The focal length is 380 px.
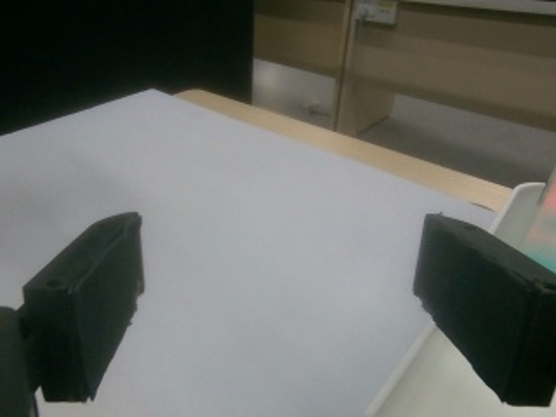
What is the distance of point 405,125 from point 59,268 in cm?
229.9

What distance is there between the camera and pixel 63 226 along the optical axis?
34.3 cm

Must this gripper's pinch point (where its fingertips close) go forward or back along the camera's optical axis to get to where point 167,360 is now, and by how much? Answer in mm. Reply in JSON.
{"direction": "forward", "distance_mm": 124}

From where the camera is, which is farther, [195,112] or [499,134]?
[499,134]

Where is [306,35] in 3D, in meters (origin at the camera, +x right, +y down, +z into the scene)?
(0.130, -0.808, 1.777)

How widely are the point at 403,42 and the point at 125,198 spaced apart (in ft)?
4.874

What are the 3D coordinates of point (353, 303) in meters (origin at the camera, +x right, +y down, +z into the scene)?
(0.055, 0.070, 0.284)

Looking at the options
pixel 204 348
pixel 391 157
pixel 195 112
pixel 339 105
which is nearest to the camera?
pixel 204 348

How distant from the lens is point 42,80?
43.71 inches

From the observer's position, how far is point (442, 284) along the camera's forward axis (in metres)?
0.094

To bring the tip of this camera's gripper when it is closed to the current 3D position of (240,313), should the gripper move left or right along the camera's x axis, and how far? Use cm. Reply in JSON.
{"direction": "left", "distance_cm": 2.6}

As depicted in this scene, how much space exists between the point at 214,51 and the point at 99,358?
1612 millimetres

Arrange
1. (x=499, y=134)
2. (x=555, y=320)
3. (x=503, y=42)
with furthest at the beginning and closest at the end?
(x=499, y=134) → (x=503, y=42) → (x=555, y=320)

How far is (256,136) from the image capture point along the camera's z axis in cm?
51.2

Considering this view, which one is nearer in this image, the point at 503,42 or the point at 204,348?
the point at 204,348

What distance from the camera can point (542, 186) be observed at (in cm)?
24.3

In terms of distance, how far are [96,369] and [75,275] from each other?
1.8 centimetres

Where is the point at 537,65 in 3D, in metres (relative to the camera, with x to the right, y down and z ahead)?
(0.871, -0.484, 1.347)

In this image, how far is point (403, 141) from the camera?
2022 mm

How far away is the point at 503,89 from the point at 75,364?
1681mm

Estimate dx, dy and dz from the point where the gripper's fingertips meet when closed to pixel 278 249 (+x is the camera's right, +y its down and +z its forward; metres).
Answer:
(0.001, 0.029, 0.217)

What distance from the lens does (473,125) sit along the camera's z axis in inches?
88.00

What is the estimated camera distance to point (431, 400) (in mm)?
222

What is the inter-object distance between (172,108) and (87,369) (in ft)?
1.857

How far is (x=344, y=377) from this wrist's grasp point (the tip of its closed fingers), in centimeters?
16.1

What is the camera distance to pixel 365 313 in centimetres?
27.6

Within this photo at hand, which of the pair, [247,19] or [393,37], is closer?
[247,19]
